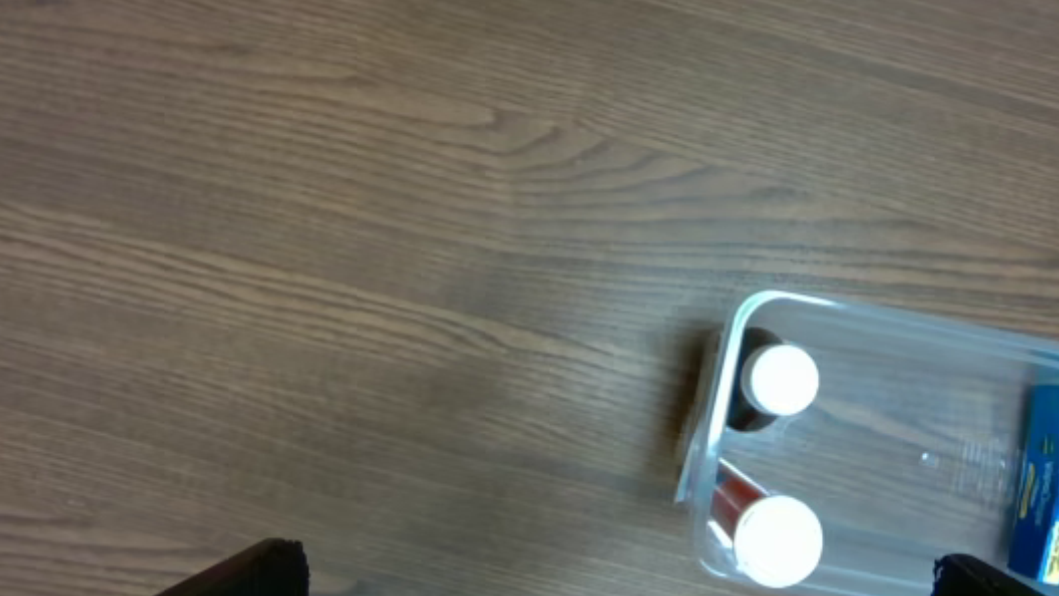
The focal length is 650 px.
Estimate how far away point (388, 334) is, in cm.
37.5
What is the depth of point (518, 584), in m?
0.37
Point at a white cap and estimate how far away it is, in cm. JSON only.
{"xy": [777, 528], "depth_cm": 24.5}
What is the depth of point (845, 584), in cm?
38.8
